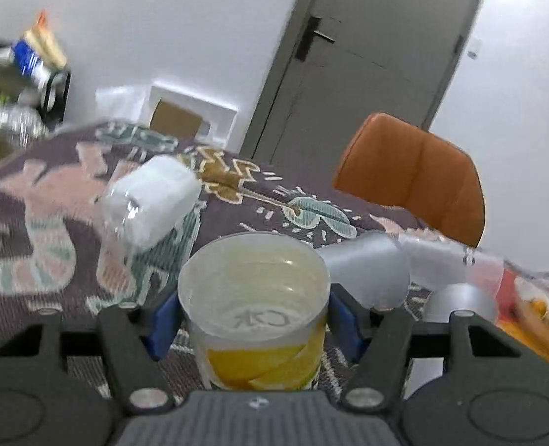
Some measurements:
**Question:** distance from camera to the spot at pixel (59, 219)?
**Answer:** 31.1 cm.

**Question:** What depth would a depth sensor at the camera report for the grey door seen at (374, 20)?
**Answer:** 154.1 cm.

